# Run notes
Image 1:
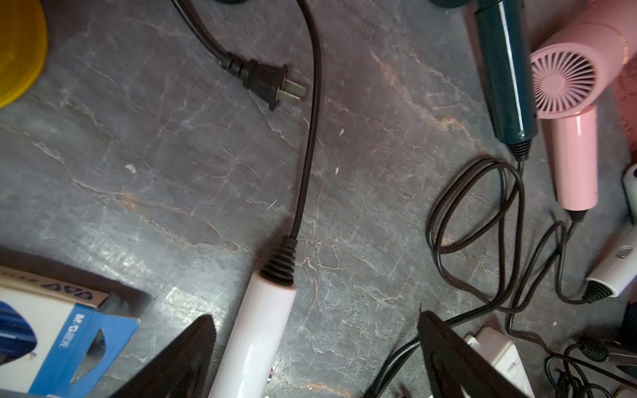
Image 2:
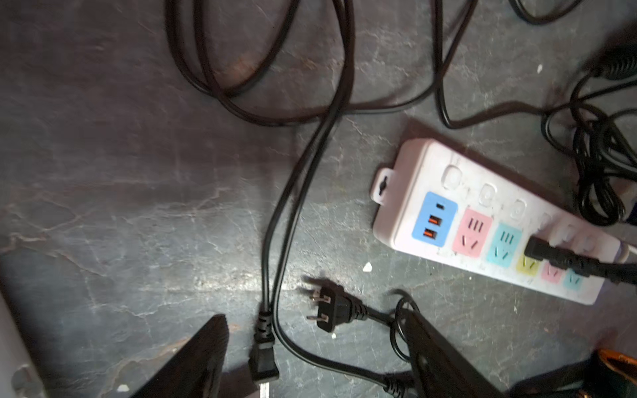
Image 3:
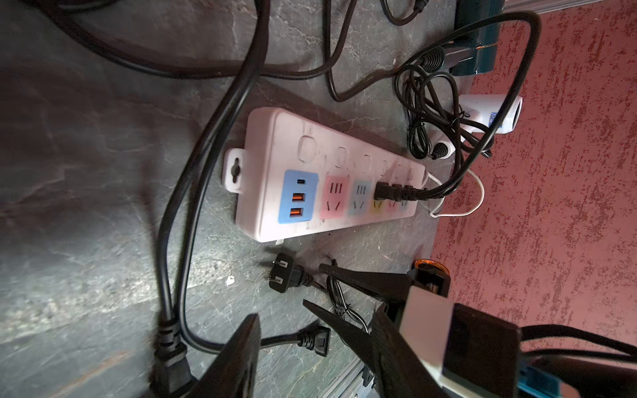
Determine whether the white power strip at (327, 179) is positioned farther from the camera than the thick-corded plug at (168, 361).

yep

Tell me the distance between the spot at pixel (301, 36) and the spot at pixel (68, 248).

17.7 centimetres

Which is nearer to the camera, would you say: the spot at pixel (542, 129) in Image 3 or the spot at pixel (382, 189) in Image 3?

the spot at pixel (382, 189) in Image 3

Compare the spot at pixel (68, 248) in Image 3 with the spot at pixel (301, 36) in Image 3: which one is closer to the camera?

the spot at pixel (68, 248) in Image 3

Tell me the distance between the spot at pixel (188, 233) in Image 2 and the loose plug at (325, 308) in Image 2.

11.1 centimetres

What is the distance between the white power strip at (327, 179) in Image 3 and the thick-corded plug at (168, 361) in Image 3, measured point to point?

14.4 centimetres

